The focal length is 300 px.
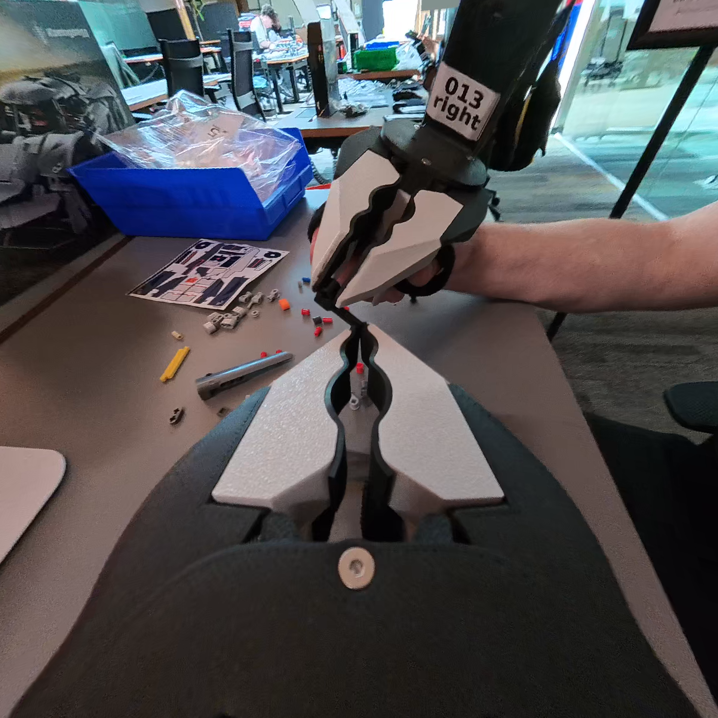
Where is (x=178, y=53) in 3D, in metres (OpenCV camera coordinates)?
(-0.999, -1.689, 1.664)

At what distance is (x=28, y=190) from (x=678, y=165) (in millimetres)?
4007

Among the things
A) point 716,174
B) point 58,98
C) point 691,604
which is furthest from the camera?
point 716,174

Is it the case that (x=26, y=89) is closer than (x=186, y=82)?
Yes

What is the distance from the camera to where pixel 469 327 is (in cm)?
30.4

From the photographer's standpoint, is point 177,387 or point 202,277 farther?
point 202,277

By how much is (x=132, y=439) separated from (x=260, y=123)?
521mm

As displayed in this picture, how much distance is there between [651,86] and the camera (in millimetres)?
3324

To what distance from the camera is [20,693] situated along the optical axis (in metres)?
0.15

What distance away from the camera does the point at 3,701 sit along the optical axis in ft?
0.48

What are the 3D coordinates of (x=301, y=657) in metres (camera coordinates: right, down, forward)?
(-0.008, 0.040, 0.040)

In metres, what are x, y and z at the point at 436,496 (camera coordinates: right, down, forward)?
(0.016, 0.029, 0.064)

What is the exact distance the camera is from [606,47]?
3216mm

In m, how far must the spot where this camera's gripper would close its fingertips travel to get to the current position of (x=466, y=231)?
0.08

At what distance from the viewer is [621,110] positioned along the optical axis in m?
3.29

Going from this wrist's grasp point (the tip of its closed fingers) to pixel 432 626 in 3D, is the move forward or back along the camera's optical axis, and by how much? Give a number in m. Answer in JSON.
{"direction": "back", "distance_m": 0.109}

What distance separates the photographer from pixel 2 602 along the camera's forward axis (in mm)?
175

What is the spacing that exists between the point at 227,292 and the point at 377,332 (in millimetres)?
299

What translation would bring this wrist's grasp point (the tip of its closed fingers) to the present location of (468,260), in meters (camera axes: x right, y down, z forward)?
(0.103, -0.077, 0.130)

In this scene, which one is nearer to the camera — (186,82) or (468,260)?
(468,260)

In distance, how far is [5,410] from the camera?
0.890ft

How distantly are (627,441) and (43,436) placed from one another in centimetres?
62.2

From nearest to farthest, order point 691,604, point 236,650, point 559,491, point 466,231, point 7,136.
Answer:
1. point 236,650
2. point 559,491
3. point 466,231
4. point 691,604
5. point 7,136

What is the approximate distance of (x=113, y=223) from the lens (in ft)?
1.68

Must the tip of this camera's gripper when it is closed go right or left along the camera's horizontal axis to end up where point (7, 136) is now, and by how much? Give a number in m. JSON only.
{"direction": "left", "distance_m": 0.435}

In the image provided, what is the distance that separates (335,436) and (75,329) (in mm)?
421

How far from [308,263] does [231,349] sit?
17.0 centimetres
